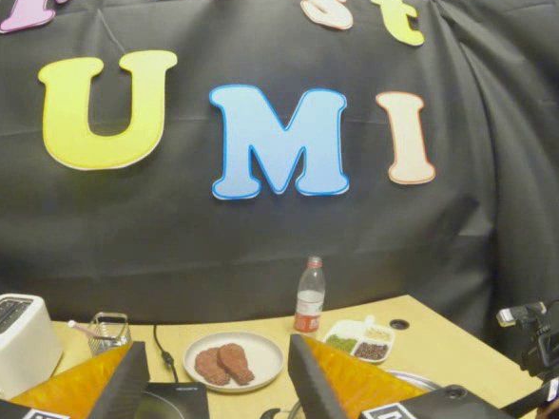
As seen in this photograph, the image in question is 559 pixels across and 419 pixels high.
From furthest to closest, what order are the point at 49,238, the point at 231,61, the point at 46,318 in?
the point at 231,61 > the point at 49,238 > the point at 46,318

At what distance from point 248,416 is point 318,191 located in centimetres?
59.7

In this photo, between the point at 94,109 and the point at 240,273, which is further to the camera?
the point at 240,273

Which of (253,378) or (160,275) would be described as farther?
(160,275)

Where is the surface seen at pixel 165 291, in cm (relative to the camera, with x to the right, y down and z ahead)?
(-27.5, 23.5, 69.2)

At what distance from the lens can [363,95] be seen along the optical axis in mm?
805

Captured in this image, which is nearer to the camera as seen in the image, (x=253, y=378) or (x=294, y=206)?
(x=253, y=378)

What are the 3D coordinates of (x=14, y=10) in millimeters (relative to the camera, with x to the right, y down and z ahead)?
(-734, -710, 443)

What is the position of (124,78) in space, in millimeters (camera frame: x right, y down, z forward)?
(-357, -367, 599)

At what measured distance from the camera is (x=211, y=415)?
0.405 meters

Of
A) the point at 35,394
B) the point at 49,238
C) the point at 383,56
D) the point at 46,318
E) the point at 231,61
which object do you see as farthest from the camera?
the point at 383,56

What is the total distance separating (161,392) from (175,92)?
717 millimetres

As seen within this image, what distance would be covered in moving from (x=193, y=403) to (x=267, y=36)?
950mm

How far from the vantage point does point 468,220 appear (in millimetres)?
945

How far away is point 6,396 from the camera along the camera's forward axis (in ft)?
0.827

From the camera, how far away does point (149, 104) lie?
0.616 metres

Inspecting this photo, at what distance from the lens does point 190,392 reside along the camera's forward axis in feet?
1.342

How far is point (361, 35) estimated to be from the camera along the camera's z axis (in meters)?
0.800

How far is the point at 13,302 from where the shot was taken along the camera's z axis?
15.74 inches

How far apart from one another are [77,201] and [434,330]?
0.962m

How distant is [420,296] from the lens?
93.5 cm

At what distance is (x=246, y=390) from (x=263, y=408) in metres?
0.055

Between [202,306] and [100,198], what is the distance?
0.404 m
